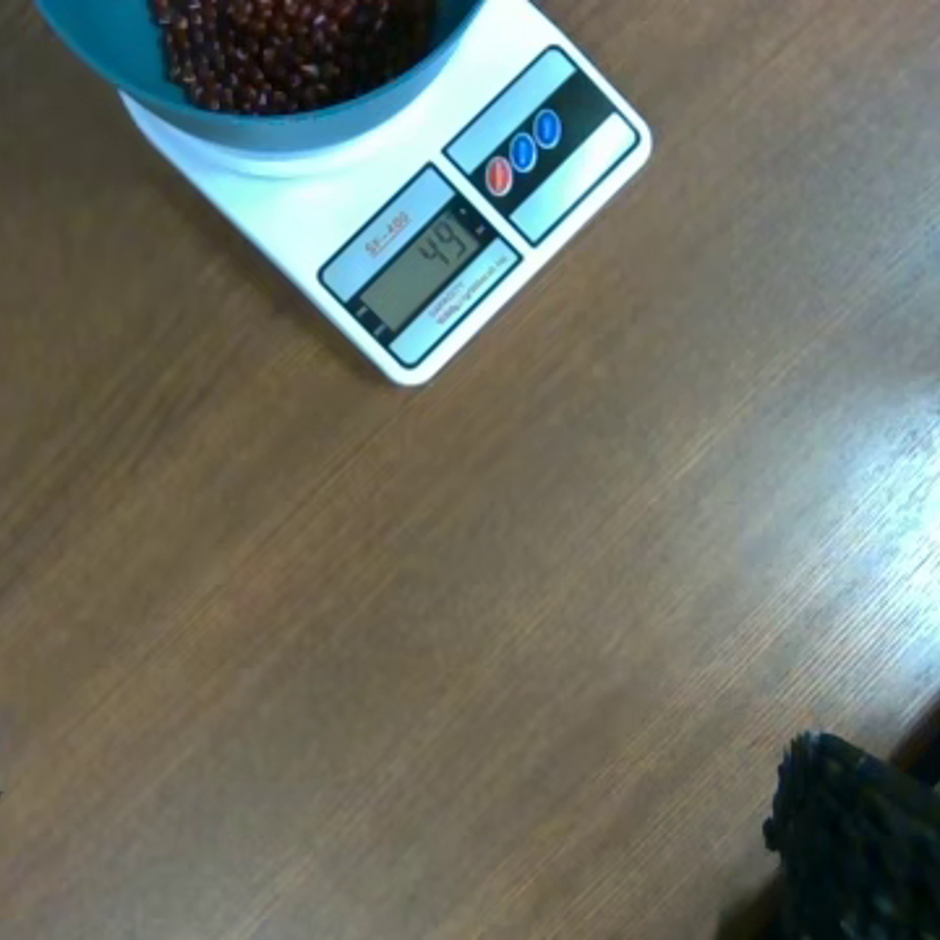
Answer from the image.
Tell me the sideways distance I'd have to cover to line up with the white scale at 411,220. 5 millimetres right
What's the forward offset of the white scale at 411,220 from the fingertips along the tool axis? around 287 millimetres
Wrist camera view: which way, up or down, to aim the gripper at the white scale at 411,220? up
